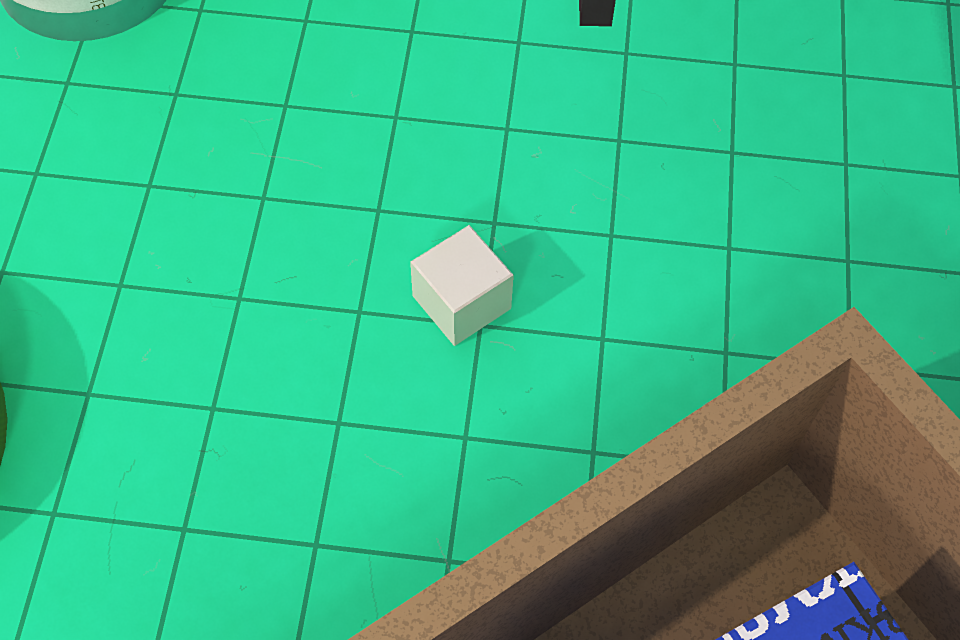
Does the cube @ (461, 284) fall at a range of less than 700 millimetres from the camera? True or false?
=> true
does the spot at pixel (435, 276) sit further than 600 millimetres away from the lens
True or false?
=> false
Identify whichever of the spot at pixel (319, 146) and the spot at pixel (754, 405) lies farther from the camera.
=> the spot at pixel (319, 146)
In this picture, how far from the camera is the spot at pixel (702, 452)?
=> 312 millimetres
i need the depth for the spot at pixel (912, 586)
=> 359 millimetres
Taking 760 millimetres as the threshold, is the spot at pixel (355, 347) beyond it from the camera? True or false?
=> false
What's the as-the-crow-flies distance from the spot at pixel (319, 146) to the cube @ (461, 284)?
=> 87 millimetres
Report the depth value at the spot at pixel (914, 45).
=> 471 millimetres
